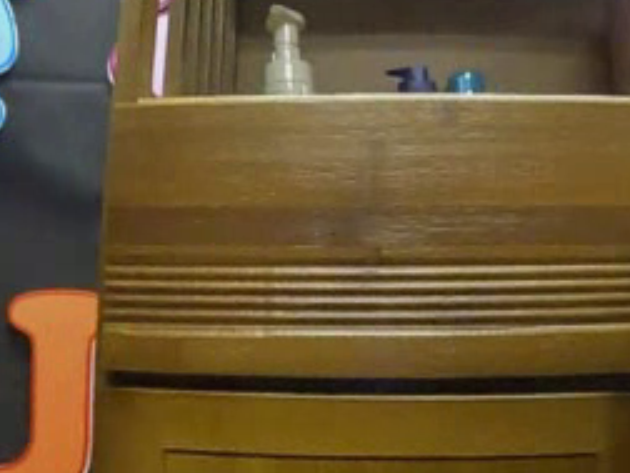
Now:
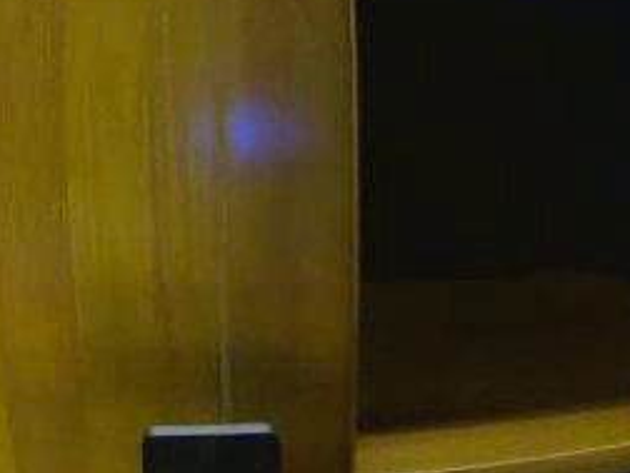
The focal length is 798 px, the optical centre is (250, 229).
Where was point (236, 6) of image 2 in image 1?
out of view
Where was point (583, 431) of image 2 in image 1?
out of view
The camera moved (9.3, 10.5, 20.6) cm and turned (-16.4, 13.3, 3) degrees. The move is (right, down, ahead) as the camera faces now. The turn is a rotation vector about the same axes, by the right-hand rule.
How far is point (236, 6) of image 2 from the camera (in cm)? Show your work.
In image 1: out of view, so can't triangulate
Depth: about 18.7 cm
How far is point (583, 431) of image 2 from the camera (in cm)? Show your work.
In image 1: out of view, so can't triangulate
Depth: about 22.6 cm
